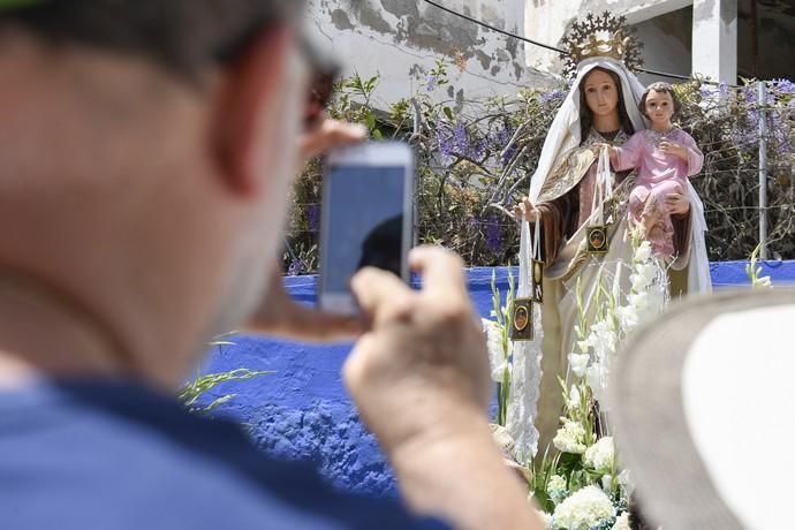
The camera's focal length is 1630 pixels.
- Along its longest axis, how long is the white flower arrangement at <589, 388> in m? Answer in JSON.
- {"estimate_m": 0.90}
